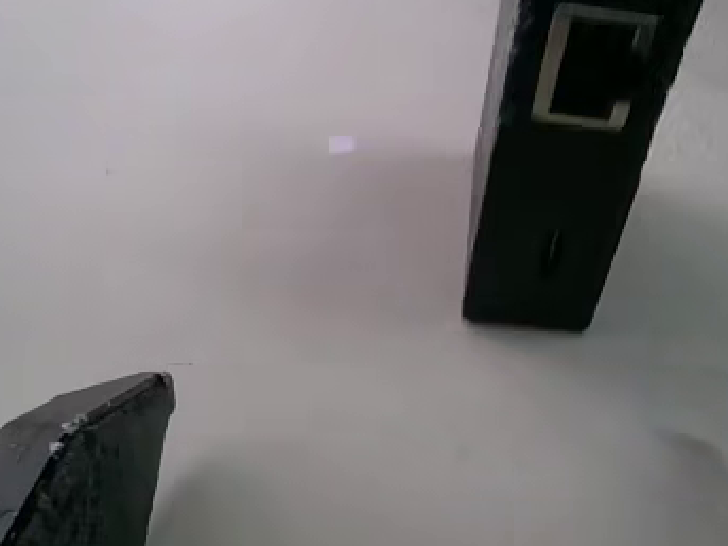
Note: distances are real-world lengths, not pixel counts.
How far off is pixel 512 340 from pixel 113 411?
61mm

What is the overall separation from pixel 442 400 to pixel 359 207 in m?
0.04

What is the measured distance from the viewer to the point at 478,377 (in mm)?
118

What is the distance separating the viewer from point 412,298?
129 millimetres

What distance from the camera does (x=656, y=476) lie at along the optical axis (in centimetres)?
10.5

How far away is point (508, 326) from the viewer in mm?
124

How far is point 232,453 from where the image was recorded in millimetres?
109

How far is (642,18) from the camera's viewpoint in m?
0.09

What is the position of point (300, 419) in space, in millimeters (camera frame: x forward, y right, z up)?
(113, -9, -20)

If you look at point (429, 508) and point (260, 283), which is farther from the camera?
point (260, 283)

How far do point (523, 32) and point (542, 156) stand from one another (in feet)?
0.05

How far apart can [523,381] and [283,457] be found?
35 mm

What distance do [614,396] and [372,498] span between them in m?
0.04

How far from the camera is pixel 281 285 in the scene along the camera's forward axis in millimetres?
130

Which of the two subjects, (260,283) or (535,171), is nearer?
(535,171)

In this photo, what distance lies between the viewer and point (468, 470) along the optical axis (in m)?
0.11

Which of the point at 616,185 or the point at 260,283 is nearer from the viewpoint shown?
the point at 616,185

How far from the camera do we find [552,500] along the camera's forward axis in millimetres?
104

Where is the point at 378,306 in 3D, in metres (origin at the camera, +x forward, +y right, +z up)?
(0.128, 0.002, -0.005)

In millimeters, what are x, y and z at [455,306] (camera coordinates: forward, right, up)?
(128, 14, -5)
